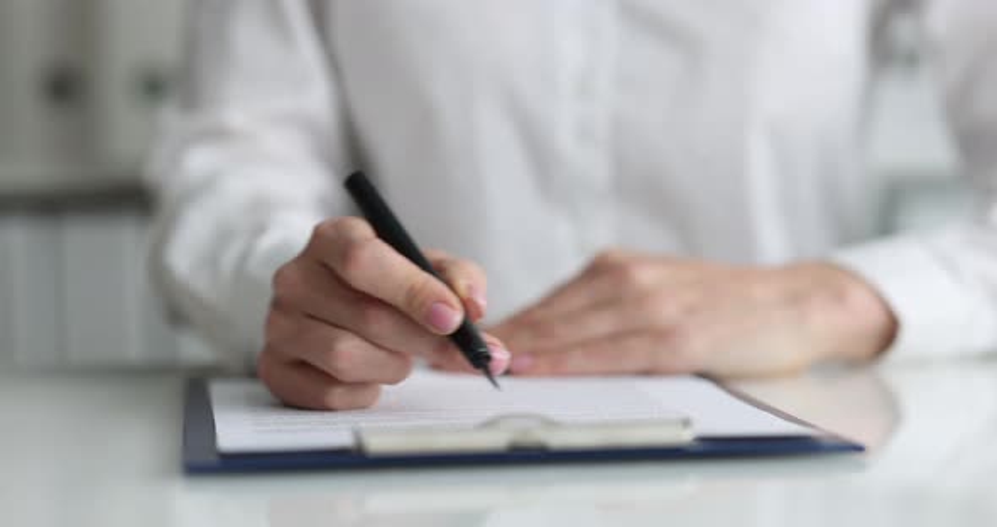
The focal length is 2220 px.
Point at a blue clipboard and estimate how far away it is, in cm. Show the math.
Pixel: (355, 460)
Opposite edges: (183, 445), (862, 450)
Apparent size = √((862 - 183)² + (450 - 445)²) = 679 px
Actual size ≈ 23.2 cm
Depth = focal length · actual size / apparent size = 2220 · 23.2 / 679 = 75.9 cm
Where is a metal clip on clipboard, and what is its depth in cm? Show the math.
Pixel: (524, 438)
Opposite edges: (359, 441), (690, 431)
Apparent size = √((690 - 359)² + (441 - 431)²) = 331 px
Actual size ≈ 11.1 cm
Depth = focal length · actual size / apparent size = 2220 · 11.1 / 331 = 74.4 cm
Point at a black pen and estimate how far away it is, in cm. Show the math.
Pixel: (416, 255)
Opposite edges: (352, 174), (497, 387)
Apparent size = √((497 - 352)² + (387 - 174)²) = 258 px
Actual size ≈ 9.7 cm
Depth = focal length · actual size / apparent size = 2220 · 9.7 / 258 = 83.5 cm
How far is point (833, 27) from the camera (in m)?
1.213
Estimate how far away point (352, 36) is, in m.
1.205
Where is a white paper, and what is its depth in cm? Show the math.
Pixel: (479, 406)
Opposite edges: (215, 416), (813, 431)
Apparent size = √((813 - 215)² + (431 - 416)²) = 598 px
Actual size ≈ 22.3 cm
Depth = focal length · actual size / apparent size = 2220 · 22.3 / 598 = 82.8 cm
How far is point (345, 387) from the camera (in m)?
0.820
